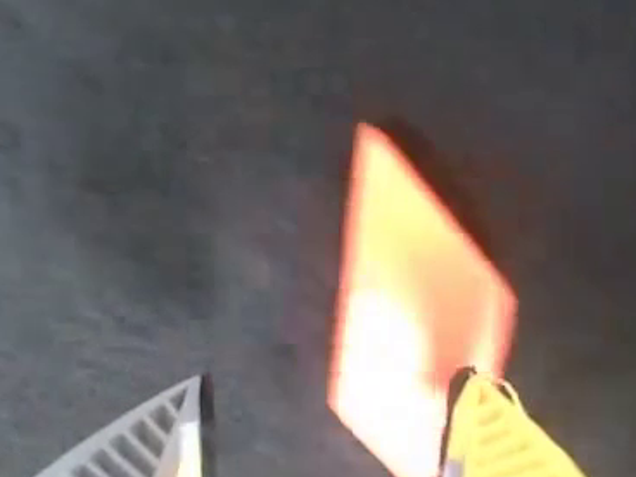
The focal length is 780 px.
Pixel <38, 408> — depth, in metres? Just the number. 0.132
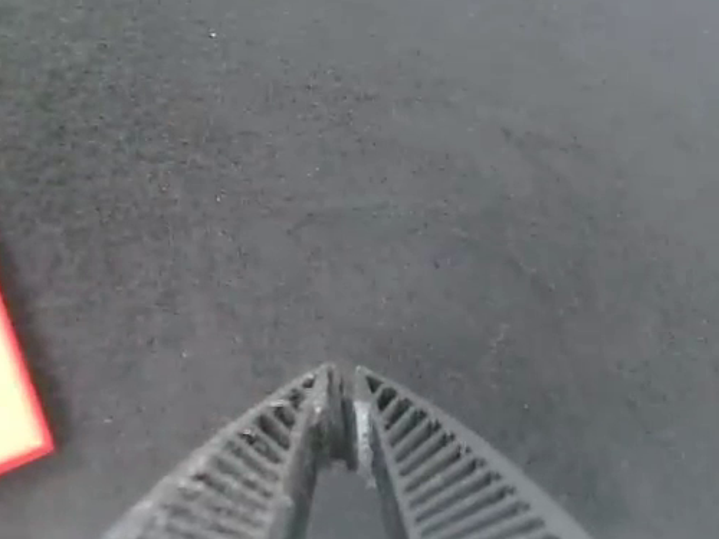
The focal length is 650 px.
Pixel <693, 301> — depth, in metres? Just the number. 0.194
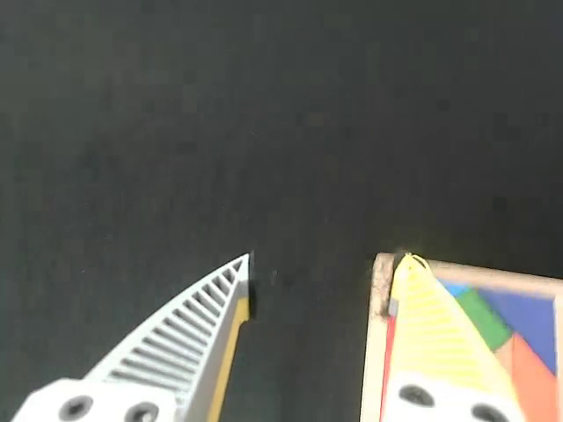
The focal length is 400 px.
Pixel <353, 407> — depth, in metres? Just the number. 0.240
